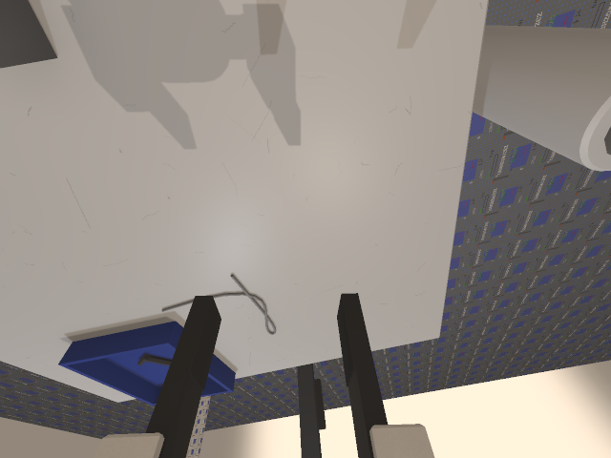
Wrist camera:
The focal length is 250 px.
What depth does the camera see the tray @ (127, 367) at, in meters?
Roughly 0.400 meters from the viewpoint.
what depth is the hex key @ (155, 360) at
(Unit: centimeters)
Maybe 37.7 centimeters.
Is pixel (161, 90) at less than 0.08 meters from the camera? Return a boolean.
false
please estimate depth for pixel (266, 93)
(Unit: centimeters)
Estimated at 16.4 centimeters.
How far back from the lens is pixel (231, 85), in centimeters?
Roughly 15.9 centimeters from the viewpoint.
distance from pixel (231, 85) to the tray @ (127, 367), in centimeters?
Close to 46.5 centimeters.
